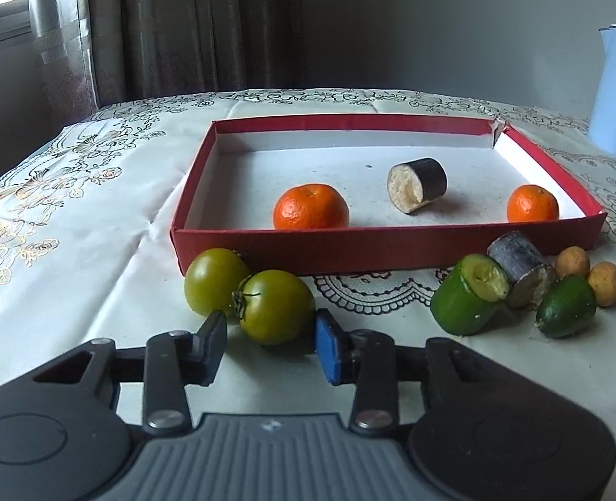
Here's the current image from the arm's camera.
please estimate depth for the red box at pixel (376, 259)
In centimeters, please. 19
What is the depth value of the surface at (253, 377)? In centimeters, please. 15
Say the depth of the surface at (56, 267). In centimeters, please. 20
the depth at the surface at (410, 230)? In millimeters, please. 181
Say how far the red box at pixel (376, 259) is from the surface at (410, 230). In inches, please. 1
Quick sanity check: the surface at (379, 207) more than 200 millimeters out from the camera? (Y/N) Y
